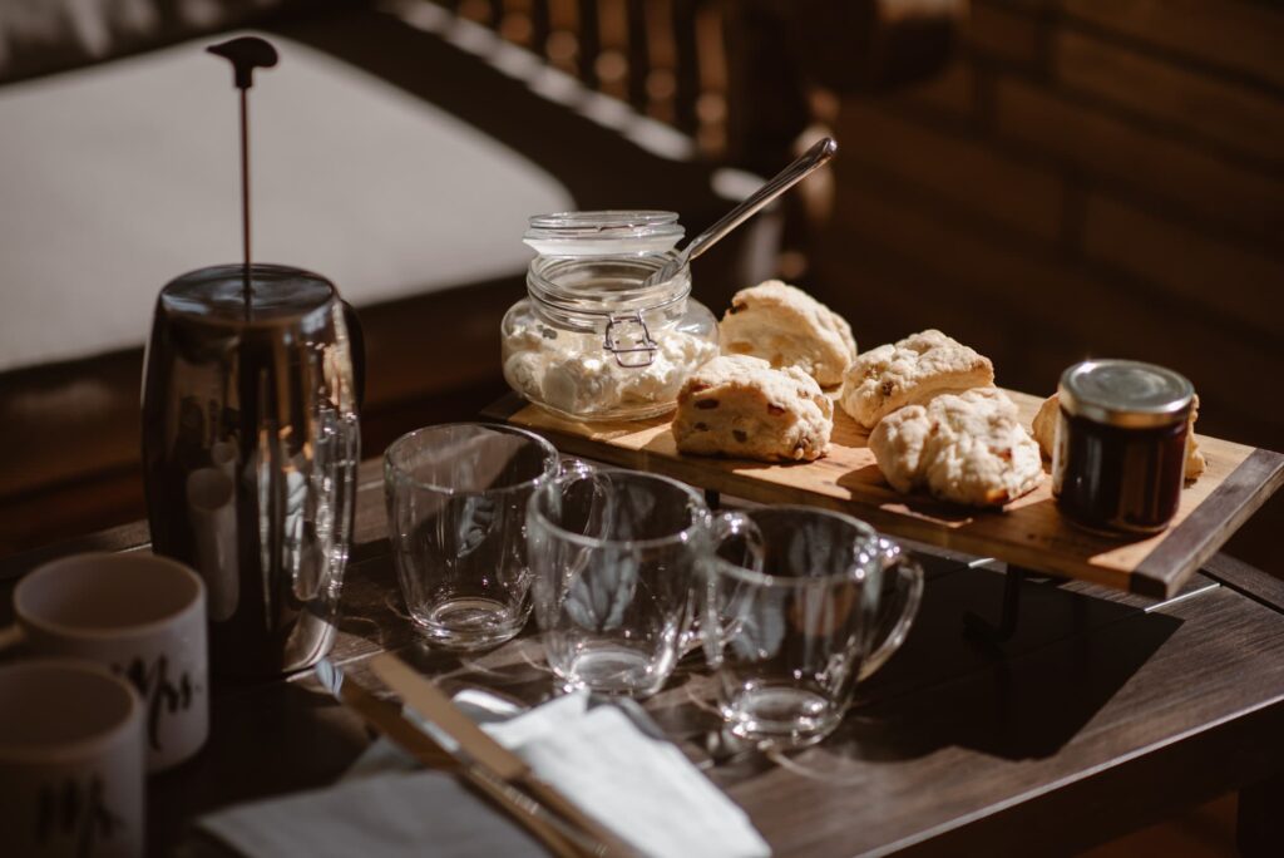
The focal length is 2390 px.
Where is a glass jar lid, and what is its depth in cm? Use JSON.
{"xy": [603, 232], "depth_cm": 118.5}
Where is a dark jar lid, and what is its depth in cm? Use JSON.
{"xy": [1125, 393], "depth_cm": 107.5}
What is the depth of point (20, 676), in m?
0.952
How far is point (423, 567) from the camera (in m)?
1.115
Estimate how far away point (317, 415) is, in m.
1.058
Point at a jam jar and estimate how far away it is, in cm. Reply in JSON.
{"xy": [605, 319], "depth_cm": 118.3}
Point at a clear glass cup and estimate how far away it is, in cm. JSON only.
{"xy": [799, 617], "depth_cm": 101.1}
